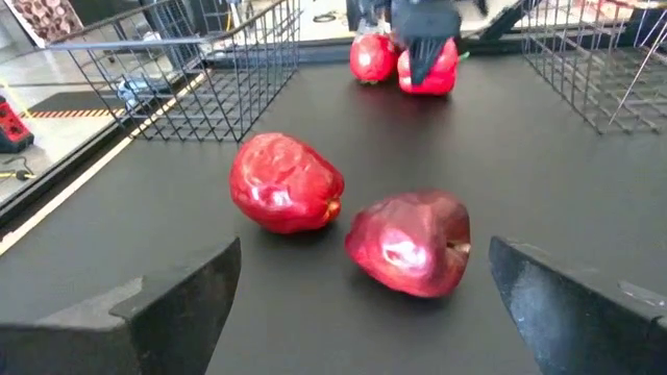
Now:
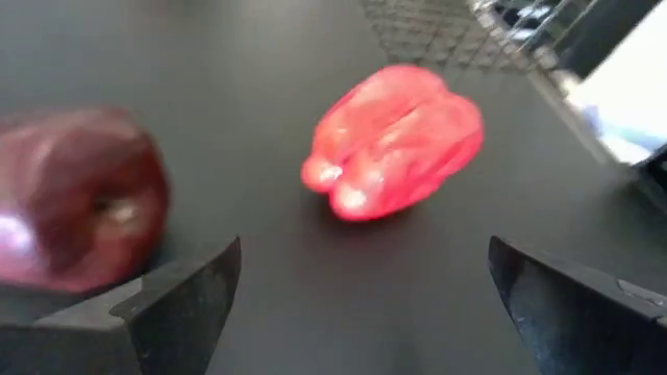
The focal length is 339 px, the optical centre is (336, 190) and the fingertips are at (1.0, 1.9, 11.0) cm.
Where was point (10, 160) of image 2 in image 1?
[414, 218]
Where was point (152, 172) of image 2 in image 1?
[468, 227]
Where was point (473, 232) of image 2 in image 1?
out of view
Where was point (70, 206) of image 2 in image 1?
[442, 243]
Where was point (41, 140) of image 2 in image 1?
[426, 207]
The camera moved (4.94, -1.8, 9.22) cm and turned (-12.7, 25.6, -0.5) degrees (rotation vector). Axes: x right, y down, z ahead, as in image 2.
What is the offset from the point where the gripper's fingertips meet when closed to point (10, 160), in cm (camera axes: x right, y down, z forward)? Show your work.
Same point in image 1: (414, 218)
Lens distortion: small
With the camera's turn undone = (414, 218) rotated by (12.7, -25.6, 0.5) degrees = (259, 141)
Disparity in x = 259 − 10 = 249 px
Pixels from centre = 259 − 336 = -77 px
Depth = (focal length × move right − pixels from centre × move ahead) ÷ disparity = (339 × 4.94 − (-77) × 9.22) ÷ 249 = (1674.66 − (-709.94)) ÷ 249 = 2384.6 ÷ 249 = 9.6 cm
Right of the camera = (x − centre x) × depth ÷ focal length = (10 − 336) × 9.6 ÷ 339 = -9.2 cm
Down from the camera = (y − centre y) × depth ÷ focal length = (160 − 190) × 9.6 ÷ 339 = -0.8 cm
From the fingertips = (right, down, depth) − fingertips = (-9.2, -0.8, 9.6) − (1.0, 1.9, 11.0) = (-10.2, -2.7, -1.4) cm
Between the fingers? no
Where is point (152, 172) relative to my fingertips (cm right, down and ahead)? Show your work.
Same point in image 1: (468, 227)
Lens distortion: small
With the camera's turn undone = (468, 227) rotated by (12.7, -25.6, 0.5) degrees = (310, 151)
Disparity in x = 310 − 152 = 158 px
Pixels from centre = 310 − 336 = -26 px
Depth = (focal length × move right − pixels from centre × move ahead) ÷ disparity = (339 × 4.94 − (-26) × 9.22) ÷ 158 = (1674.66 − (-239.72)) ÷ 158 = 1914.38 ÷ 158 = 12.1 cm
Right of the camera = (x − centre x) × depth ÷ focal length = (152 − 336) × 12.1 ÷ 339 = -6.6 cm
Down from the camera = (y − centre y) × depth ÷ focal length = (172 − 190) × 12.1 ÷ 339 = -0.6 cm
From the fingertips = (right, down, depth) − fingertips = (-6.6, -0.6, 12.1) − (1.0, 1.9, 11.0) = (-7.6, -2.5, 1.1) cm
Between the fingers? no
